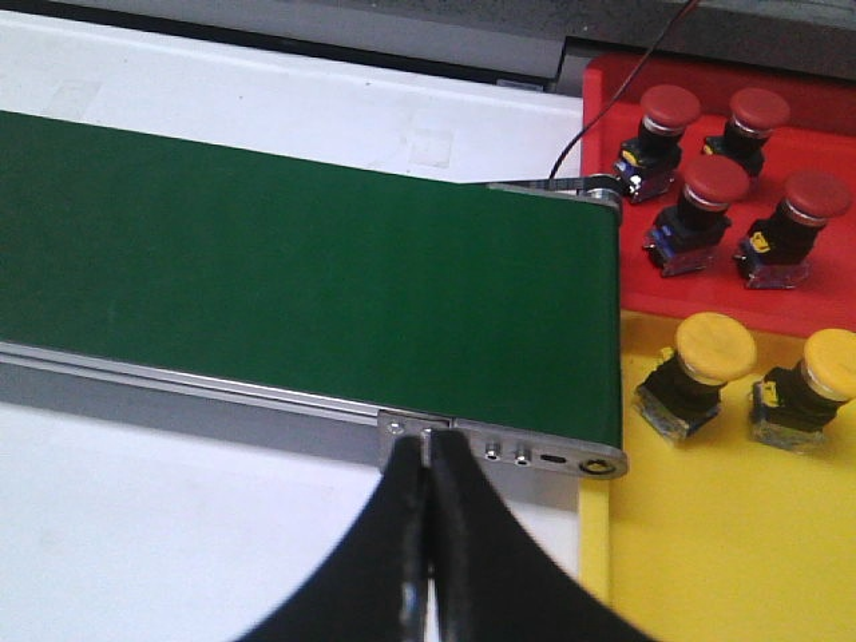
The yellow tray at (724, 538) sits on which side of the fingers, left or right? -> right
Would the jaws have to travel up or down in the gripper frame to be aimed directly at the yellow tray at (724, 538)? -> down
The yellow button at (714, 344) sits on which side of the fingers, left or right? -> right
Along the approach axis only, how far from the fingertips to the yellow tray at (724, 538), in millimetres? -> 172 mm
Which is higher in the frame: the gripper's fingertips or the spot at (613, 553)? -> the gripper's fingertips
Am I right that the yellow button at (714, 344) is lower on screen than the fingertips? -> no
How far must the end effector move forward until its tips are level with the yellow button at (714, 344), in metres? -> 0.188 m
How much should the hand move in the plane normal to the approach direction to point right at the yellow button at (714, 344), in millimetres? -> right: 138 mm / down: 57 mm
